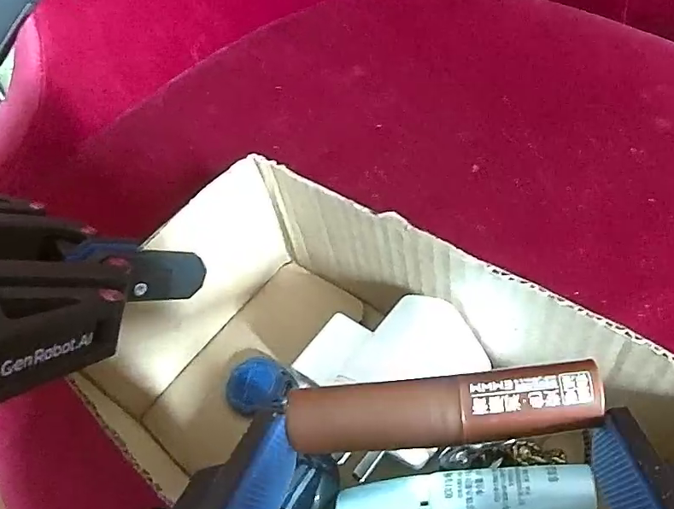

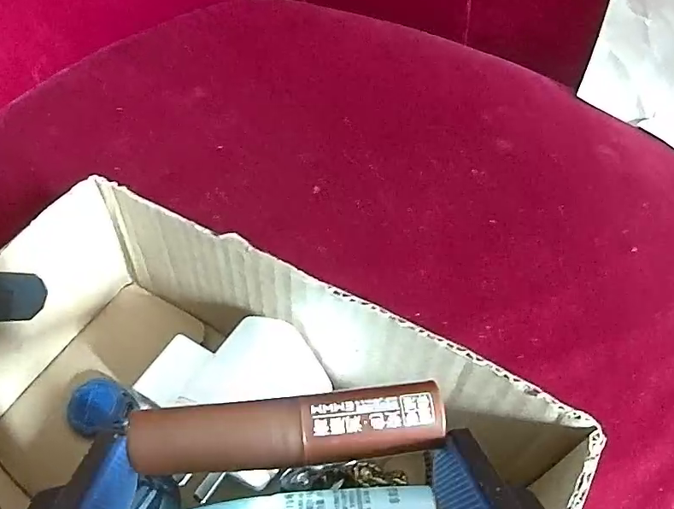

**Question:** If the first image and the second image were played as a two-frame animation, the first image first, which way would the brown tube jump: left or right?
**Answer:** left

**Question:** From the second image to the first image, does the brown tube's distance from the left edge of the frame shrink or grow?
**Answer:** grow

